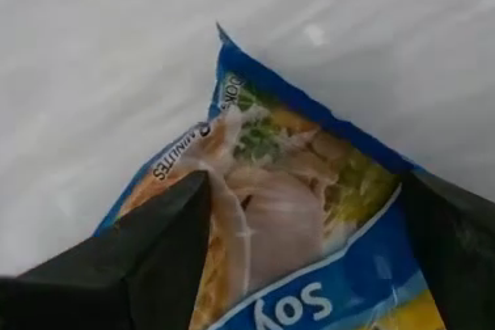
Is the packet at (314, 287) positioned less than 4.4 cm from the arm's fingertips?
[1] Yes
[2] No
1
